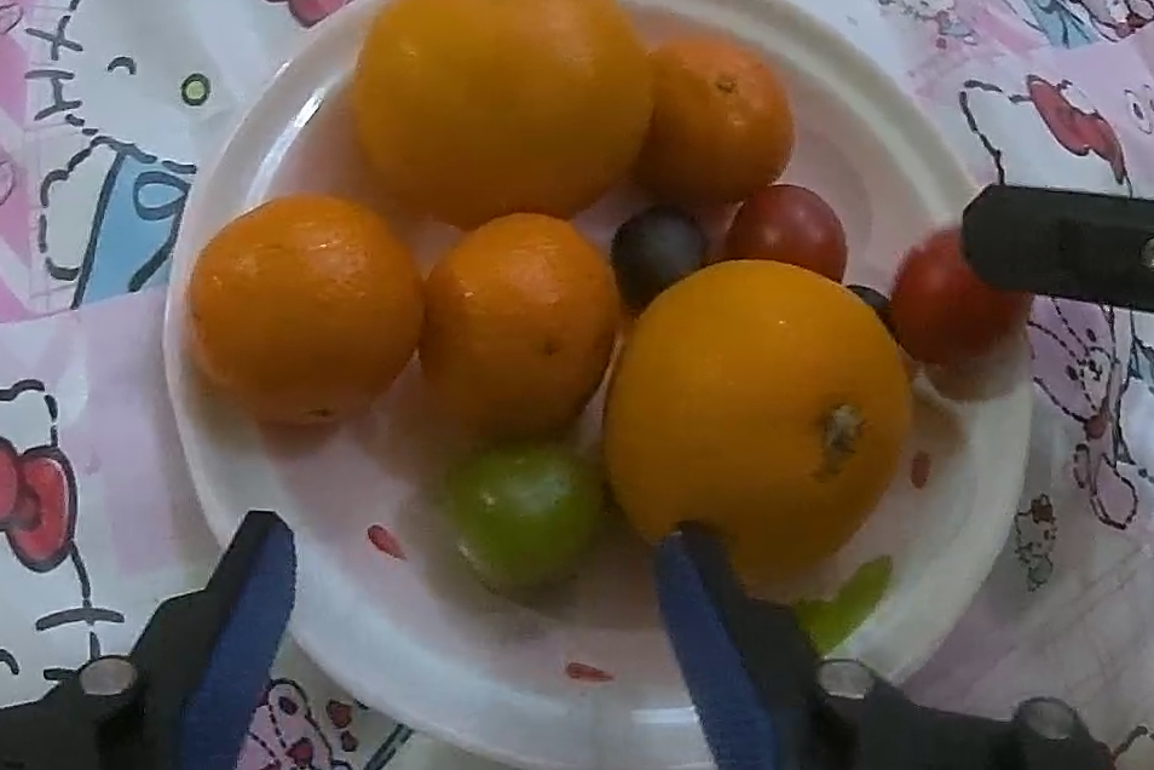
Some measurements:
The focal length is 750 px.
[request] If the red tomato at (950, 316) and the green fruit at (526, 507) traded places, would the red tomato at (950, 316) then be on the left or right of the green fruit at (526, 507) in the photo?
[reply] left
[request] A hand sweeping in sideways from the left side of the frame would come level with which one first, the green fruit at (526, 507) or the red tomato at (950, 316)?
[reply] the green fruit
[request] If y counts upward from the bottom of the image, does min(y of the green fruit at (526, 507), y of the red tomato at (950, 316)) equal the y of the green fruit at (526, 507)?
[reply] yes
